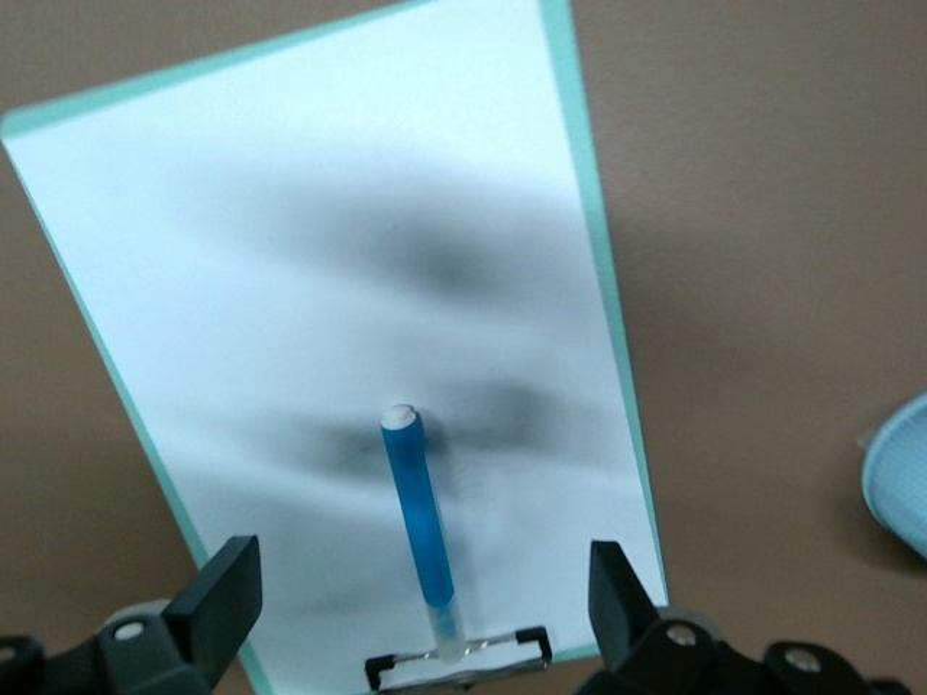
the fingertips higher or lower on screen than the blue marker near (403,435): lower
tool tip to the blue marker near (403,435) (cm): 8
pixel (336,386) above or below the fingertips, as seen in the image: above
